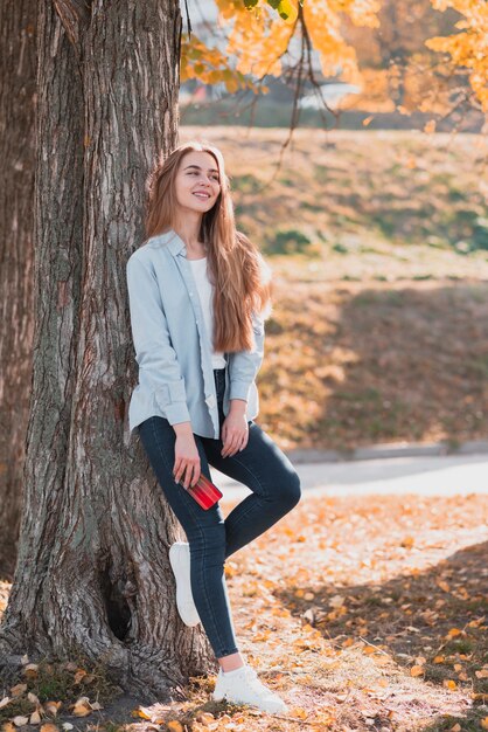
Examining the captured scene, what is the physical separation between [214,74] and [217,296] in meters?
3.62

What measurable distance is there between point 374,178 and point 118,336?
21.5 metres

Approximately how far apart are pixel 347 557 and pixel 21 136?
379 centimetres

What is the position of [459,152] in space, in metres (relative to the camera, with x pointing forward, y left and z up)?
(27.08, -5.81, 5.75)

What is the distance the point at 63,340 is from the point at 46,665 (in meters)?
1.39

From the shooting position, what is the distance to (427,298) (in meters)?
17.9

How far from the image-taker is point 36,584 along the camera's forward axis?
437 centimetres

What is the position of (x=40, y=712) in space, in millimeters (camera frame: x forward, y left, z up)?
(3865, 784, -1333)

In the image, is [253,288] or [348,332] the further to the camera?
[348,332]

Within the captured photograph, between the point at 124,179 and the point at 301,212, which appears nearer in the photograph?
the point at 124,179

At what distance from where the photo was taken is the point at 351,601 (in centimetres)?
616

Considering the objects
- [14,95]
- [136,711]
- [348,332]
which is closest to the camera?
[136,711]

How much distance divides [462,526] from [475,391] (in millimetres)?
7617

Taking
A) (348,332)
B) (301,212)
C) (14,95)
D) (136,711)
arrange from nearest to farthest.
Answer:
(136,711) < (14,95) < (348,332) < (301,212)

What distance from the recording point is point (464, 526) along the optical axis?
819cm

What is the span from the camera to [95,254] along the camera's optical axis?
428 centimetres

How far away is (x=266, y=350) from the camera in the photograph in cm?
1559

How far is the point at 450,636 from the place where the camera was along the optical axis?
532 centimetres

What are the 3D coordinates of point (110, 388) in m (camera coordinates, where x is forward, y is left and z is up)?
(4.26, 0.57, -0.10)

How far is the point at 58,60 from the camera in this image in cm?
451

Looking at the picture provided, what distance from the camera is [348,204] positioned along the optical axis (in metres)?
23.4

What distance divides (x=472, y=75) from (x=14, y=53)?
9.81ft
